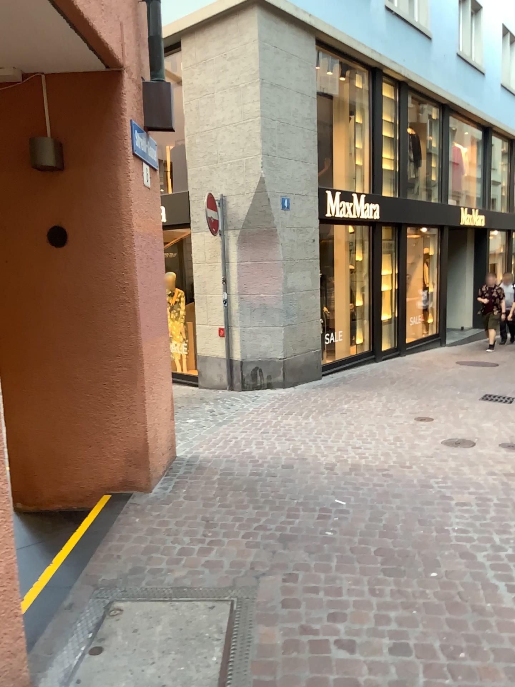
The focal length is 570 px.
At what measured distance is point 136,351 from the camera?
12.8ft

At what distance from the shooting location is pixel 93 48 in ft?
10.1

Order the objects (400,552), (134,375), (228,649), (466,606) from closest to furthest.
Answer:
1. (228,649)
2. (466,606)
3. (400,552)
4. (134,375)

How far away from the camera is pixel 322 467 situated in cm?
441

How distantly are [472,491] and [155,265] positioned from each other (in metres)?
2.70

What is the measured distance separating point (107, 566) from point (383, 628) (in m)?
1.36

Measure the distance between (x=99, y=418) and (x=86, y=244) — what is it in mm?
1155

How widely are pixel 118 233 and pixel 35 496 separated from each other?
6.15 ft

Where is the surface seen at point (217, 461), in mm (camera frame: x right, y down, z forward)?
(-315, 1013, 4594)

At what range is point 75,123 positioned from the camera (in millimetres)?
3561

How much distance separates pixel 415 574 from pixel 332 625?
0.60 metres

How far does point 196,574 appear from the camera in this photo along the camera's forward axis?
276cm

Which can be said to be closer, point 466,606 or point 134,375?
point 466,606

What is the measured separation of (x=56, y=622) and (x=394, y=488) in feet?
7.76

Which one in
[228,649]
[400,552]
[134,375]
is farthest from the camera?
[134,375]

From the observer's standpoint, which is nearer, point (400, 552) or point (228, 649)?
point (228, 649)

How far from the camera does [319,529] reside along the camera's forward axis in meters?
3.27

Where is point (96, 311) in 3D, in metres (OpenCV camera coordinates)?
(-1.04, -0.16, 3.71)

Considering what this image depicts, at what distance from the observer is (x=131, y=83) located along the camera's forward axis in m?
3.78

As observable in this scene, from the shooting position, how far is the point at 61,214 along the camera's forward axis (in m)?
3.64

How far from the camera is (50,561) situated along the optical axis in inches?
110

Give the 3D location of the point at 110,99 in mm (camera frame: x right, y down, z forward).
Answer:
(-910, -1471, 3541)

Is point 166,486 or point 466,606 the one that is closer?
point 466,606
